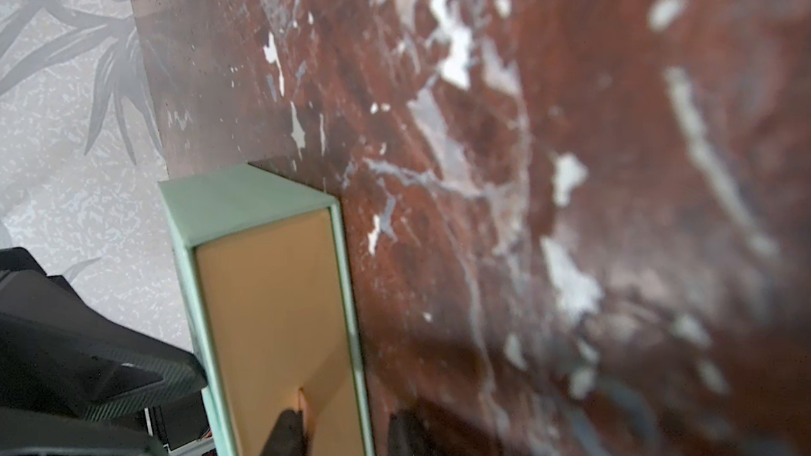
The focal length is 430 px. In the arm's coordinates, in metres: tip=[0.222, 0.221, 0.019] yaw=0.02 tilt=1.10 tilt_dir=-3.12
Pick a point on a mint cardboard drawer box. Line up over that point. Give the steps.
Mint cardboard drawer box: at (259, 247)
Spot straight below the gripper: (392, 405)
Error right in the image ≈ -0.023 m
Error up in the image ≈ 0.032 m
Image right, in the arm's axes = (cos(yaw), sin(yaw)) = (cos(0.02), sin(0.02)) = (1.000, 0.020)
Image up, in the arm's axes = (-sin(yaw), cos(yaw)) = (-0.020, 1.000)
Move = error right × image right + error up × image up = -0.023 × (1.000, 0.020) + 0.032 × (-0.020, 1.000) = (-0.024, 0.032) m
Goal = tip + move = (0.222, 0.221) + (-0.024, 0.032) = (0.198, 0.253) m
Length of the move = √((-0.024)² + 0.032²) = 0.040 m
Lined up already (within 0.02 m)? 0.040 ≥ 0.02, so no
